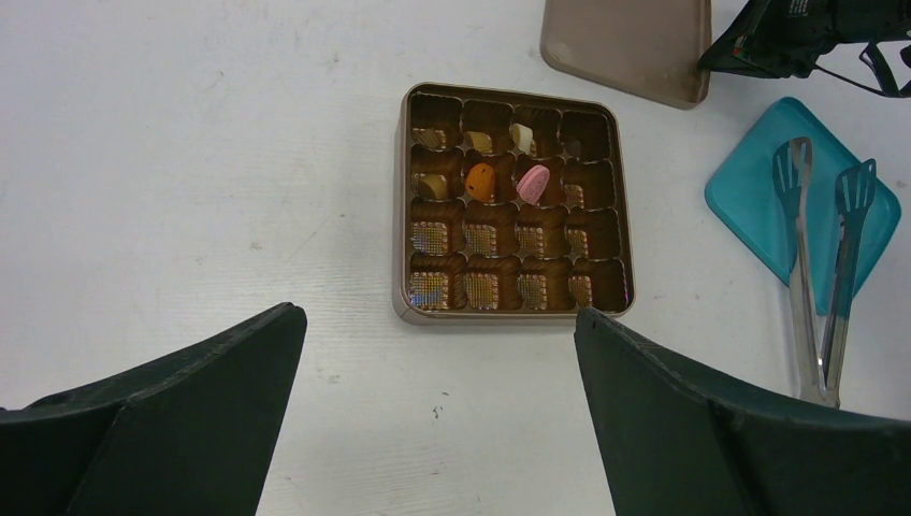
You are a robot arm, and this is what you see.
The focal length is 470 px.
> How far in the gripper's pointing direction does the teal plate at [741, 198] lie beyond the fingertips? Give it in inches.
That'd be 10.7 in.
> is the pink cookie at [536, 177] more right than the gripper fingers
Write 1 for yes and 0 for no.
1
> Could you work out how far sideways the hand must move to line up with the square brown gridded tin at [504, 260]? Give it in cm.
Approximately 4.5 cm right.
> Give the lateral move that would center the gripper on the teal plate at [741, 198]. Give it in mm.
Best guess: 298 mm right.
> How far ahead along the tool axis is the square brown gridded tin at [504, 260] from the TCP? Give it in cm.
Close to 16.1 cm.
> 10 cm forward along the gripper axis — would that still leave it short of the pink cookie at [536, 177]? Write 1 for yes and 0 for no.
1
